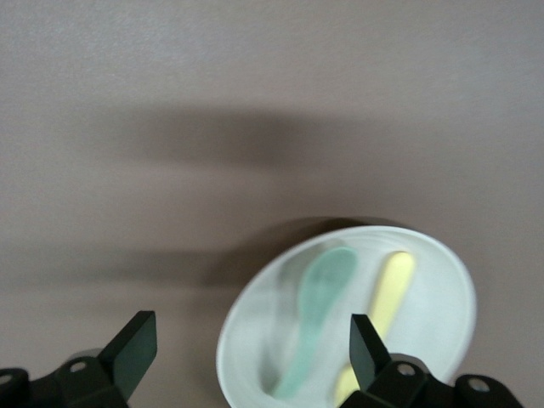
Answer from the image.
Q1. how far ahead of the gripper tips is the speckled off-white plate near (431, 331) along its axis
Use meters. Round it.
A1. For the fingertips to be even with the speckled off-white plate near (431, 331), the arm must advance 0.11 m.

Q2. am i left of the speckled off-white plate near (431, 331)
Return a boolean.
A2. True

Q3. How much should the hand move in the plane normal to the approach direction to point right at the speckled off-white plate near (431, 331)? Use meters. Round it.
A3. The alignment correction needed for the speckled off-white plate near (431, 331) in the gripper's own frame is 0.14 m right and 0.05 m down.

